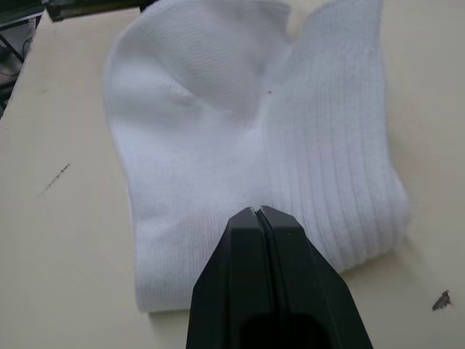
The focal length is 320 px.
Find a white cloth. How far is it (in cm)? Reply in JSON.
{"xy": [232, 116], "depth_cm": 12.4}
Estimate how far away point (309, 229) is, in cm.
9.0
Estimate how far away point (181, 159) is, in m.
0.112
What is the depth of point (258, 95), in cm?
12.8
